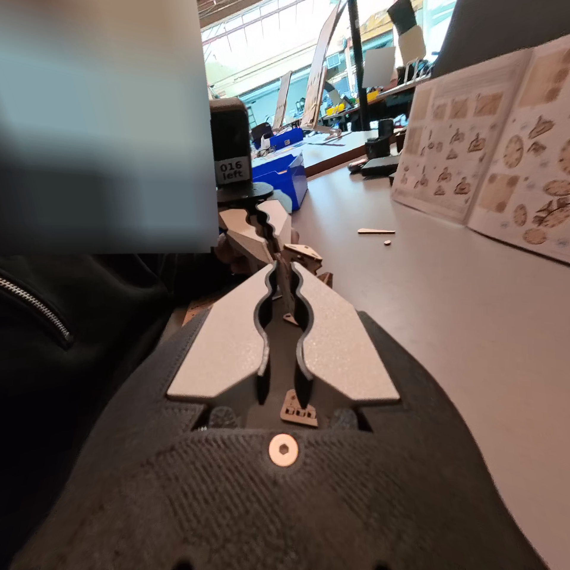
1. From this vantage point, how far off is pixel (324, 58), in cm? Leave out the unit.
106
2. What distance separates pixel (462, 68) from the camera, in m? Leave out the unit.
0.32
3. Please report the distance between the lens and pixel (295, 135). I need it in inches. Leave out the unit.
77
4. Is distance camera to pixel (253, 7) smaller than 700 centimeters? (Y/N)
Y
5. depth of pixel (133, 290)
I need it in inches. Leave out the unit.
12
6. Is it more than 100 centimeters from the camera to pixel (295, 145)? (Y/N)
Y
